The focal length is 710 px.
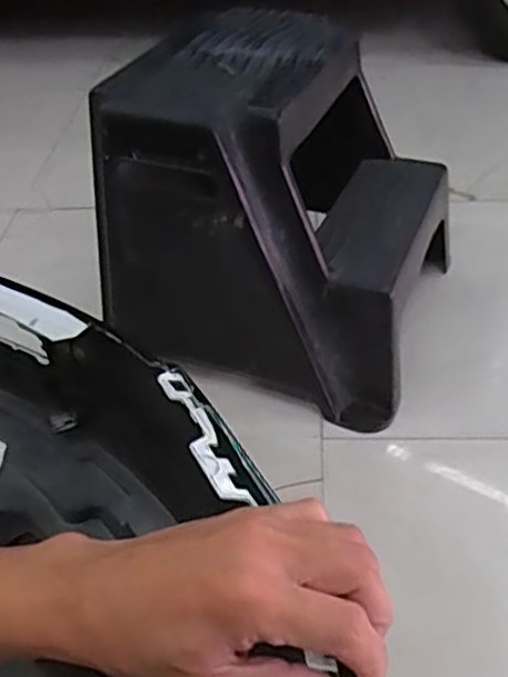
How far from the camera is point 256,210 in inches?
32.38

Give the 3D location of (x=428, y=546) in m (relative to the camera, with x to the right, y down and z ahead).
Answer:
(0.199, 0.236, 0.806)

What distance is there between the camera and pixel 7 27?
2103 millimetres

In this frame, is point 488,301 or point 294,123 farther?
point 488,301

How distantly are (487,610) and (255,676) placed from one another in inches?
21.48

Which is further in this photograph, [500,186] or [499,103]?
[499,103]

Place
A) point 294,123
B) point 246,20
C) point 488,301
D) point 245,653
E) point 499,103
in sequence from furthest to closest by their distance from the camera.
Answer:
point 499,103, point 488,301, point 246,20, point 294,123, point 245,653

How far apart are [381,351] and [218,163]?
31.9 centimetres

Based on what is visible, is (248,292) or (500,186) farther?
(500,186)

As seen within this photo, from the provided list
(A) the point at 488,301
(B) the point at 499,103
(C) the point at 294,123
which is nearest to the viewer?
(C) the point at 294,123

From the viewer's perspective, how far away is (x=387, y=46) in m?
2.006

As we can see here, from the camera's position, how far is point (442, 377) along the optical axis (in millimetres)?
1021

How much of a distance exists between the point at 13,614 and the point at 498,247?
1161 millimetres

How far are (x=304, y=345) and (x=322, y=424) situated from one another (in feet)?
0.388

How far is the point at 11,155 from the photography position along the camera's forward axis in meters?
1.624

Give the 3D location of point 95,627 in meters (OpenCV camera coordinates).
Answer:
(-0.059, 0.108, 0.271)

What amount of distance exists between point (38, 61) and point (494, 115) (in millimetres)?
1321

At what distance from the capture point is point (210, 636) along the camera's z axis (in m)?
0.254

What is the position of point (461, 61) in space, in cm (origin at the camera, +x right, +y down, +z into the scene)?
(58.8, -78.4, 195.5)

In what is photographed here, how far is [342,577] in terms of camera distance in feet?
0.890

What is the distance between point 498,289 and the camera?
1.186 meters

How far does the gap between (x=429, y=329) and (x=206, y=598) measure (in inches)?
35.61

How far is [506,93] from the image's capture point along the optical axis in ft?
5.755
